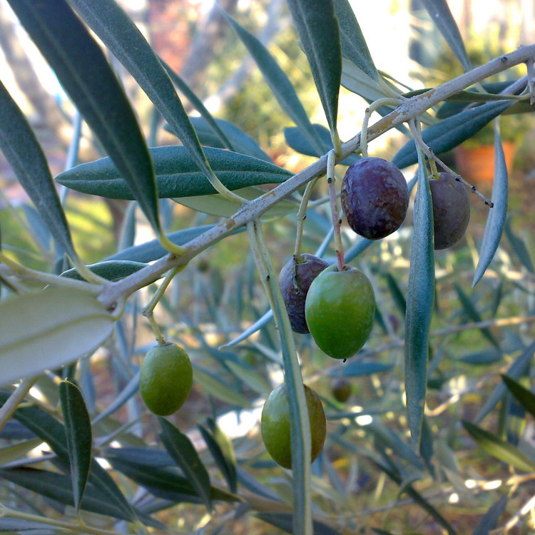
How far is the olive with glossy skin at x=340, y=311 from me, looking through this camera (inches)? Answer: 7.0 in
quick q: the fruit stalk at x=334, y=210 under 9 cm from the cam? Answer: No
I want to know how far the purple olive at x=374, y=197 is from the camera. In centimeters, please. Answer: 18.3 cm
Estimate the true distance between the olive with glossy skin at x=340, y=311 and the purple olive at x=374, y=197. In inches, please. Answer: 1.1 in
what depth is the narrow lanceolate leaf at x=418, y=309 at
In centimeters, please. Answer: 18.4 cm
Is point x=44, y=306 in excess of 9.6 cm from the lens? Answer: Yes
